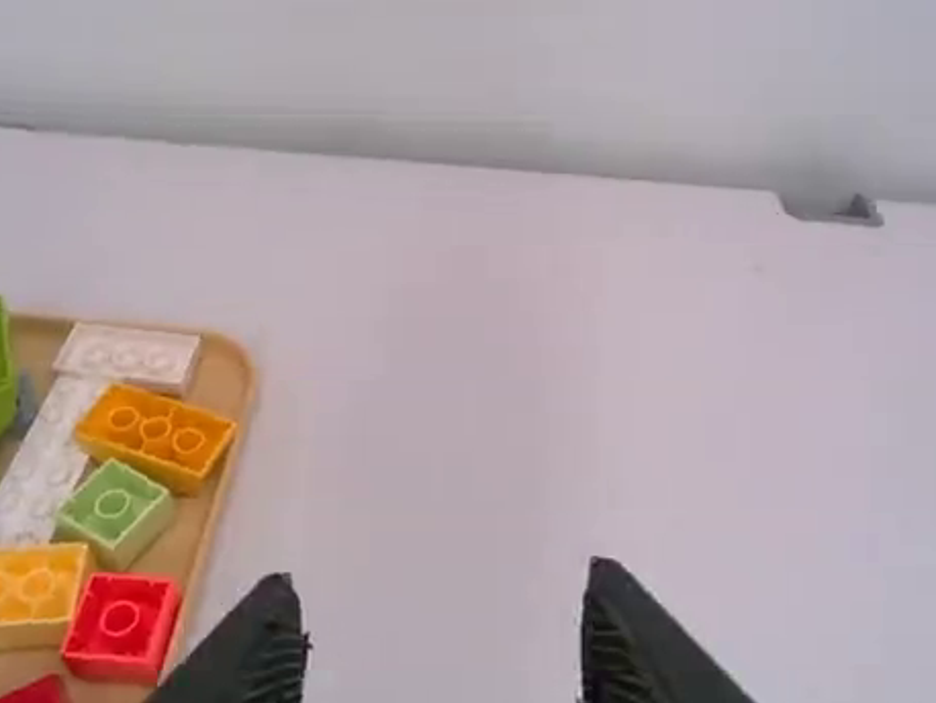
<question>Sweeping your eyes across from the left edge, would the orange block at (156, 436) be seen before or after the midpoint?</question>
<answer>before</answer>
<question>Where would you grab the red block at (123, 628), its left or right side, to pull it out toward the nearest side edge of the image?</question>
<answer>left</answer>
